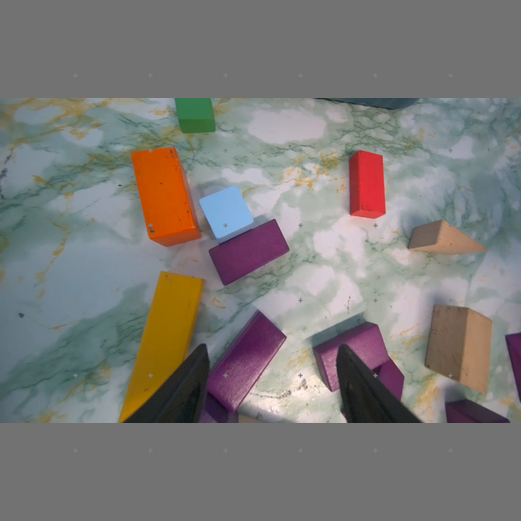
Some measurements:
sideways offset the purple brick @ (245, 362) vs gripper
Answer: Left by 1.8cm
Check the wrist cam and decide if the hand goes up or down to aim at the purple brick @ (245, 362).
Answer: Down
